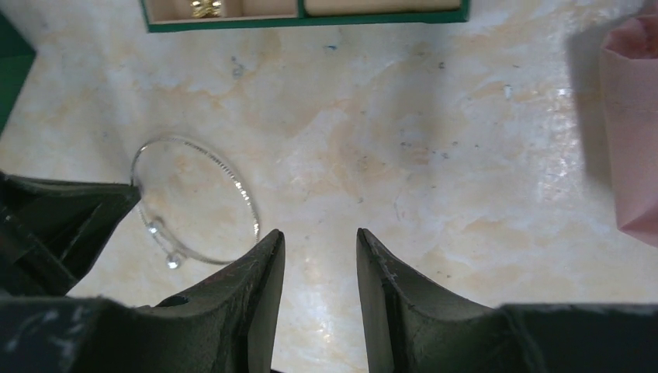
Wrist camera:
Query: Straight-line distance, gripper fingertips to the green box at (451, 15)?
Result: Approximately 10.1 centimeters
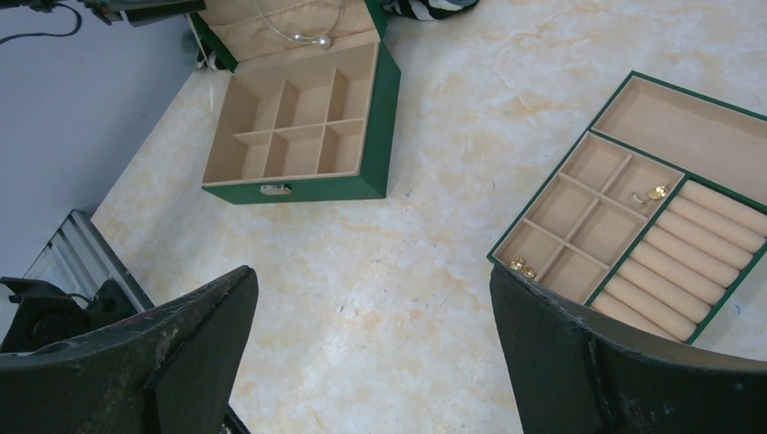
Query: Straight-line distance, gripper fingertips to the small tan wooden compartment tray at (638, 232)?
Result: Approximately 26.5 centimeters
